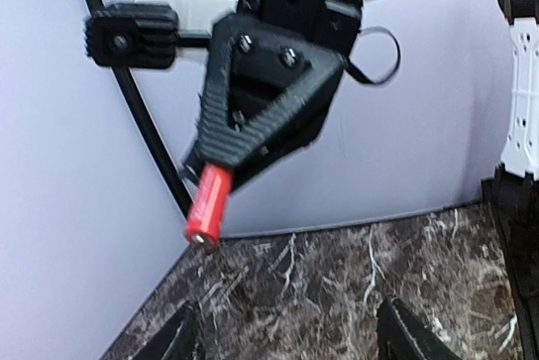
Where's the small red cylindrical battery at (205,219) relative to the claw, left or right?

left

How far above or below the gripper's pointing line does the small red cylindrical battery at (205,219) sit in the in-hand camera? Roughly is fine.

up 1 inch

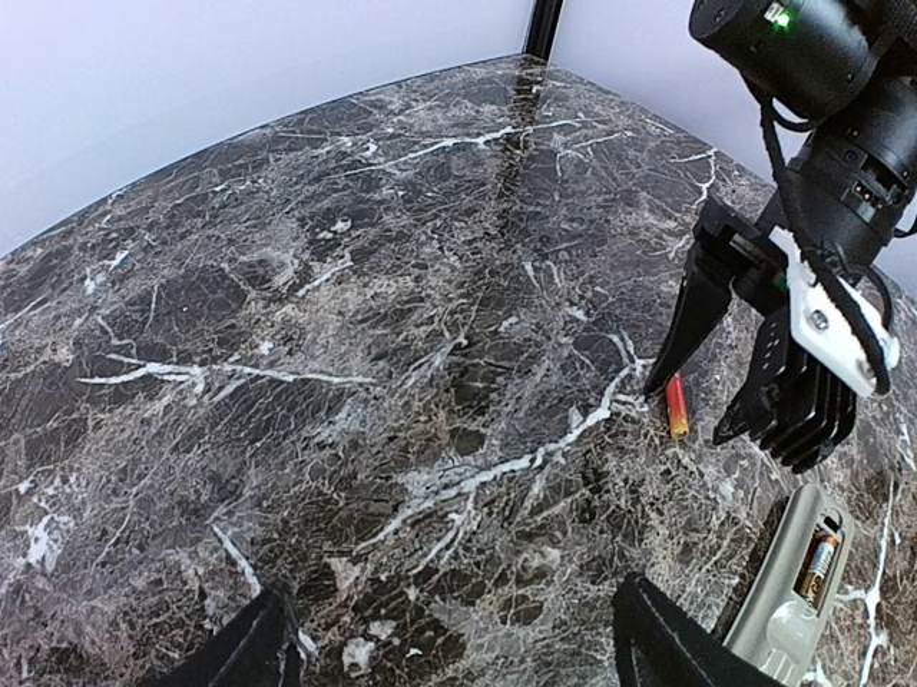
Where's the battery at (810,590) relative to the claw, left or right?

right

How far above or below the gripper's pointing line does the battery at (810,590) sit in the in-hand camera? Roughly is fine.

down 4 inches

